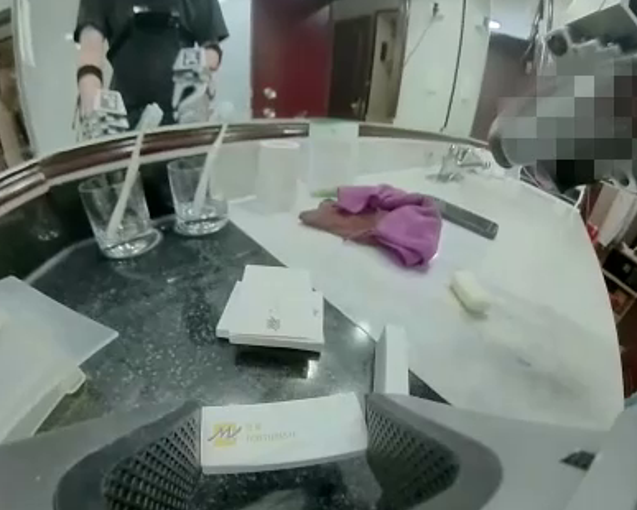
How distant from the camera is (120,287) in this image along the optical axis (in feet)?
0.694

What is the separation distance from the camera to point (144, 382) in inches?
5.38

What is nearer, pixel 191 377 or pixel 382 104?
pixel 191 377

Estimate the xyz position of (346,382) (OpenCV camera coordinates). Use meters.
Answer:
(0.022, 0.092, 0.167)

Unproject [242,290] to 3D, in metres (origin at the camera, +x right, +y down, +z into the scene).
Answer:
(-0.063, 0.029, 0.199)

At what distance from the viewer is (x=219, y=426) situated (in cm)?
7.5

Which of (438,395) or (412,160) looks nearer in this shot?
(438,395)

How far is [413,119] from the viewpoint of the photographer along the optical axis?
1435 millimetres

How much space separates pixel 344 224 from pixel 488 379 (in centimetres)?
25.4

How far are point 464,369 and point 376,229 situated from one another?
19.8cm

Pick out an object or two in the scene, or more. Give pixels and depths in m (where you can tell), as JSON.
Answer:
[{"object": "yellow logo", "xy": [224, 435], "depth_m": 0.073}, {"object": "tray", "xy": [25, 344]}]

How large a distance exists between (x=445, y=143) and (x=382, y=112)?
2.290 meters

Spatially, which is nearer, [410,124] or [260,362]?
[260,362]

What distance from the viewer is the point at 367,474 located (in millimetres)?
114

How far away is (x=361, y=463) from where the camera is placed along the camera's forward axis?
0.120 metres

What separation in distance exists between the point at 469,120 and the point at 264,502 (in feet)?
5.594

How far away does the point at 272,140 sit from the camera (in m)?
0.401

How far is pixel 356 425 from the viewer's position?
0.088 m
